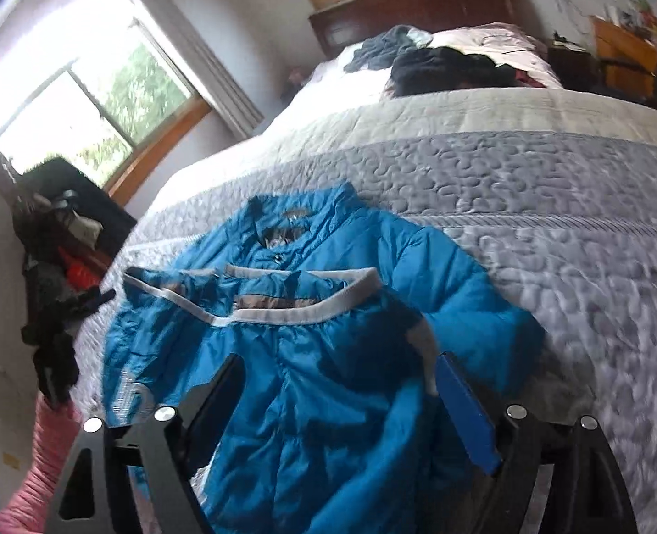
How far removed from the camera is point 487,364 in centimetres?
12.6

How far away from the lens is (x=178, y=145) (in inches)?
65.12

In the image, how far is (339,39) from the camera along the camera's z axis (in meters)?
1.957

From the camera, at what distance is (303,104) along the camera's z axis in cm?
162.4

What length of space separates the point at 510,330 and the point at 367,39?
2371 mm

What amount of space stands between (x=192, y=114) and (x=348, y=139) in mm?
1887

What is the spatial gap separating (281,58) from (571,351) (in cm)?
320.7

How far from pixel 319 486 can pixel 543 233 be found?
251 millimetres

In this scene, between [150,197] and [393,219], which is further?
[150,197]

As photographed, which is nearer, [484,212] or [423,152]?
[484,212]

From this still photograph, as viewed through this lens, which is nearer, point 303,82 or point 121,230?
point 121,230

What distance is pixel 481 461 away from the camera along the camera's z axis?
5.8cm

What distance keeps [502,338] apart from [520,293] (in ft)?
0.236

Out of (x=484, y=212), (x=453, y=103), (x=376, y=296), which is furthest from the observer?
(x=453, y=103)

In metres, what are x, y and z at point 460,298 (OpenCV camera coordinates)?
(0.089, 0.020, 0.174)

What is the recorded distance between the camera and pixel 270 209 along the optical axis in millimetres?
375

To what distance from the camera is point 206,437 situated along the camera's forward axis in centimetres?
7.1

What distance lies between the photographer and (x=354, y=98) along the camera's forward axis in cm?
130.6

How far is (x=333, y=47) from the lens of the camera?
6.711ft

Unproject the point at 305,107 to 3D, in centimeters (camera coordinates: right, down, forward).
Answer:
(-14.8, -99.3, 155.9)

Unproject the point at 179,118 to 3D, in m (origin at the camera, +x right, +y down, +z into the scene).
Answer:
(-1.085, -1.082, 1.635)

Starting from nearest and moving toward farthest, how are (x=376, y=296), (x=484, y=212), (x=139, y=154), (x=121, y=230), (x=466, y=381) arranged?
(x=466, y=381)
(x=376, y=296)
(x=484, y=212)
(x=121, y=230)
(x=139, y=154)

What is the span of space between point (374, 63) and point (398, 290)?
1987 millimetres
